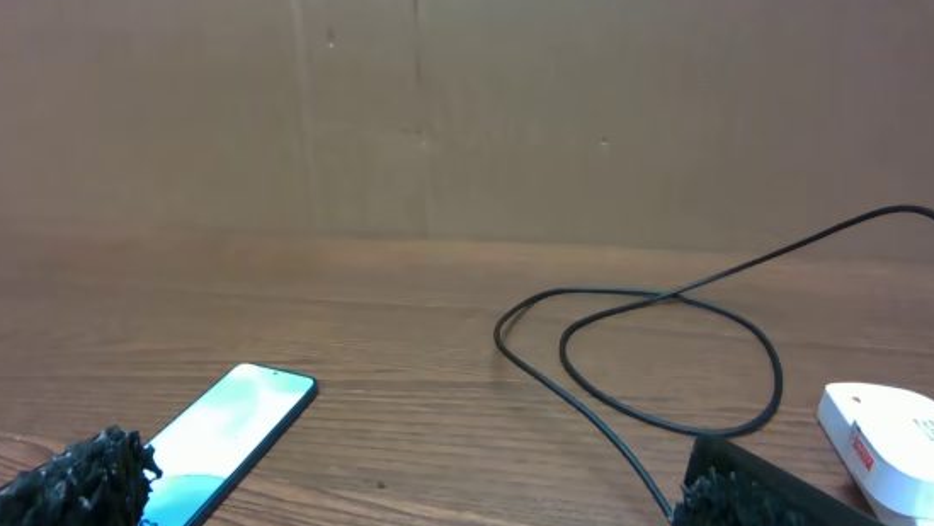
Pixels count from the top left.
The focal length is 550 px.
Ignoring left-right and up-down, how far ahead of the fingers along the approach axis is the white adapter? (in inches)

5.4 inches

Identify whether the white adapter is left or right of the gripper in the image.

right

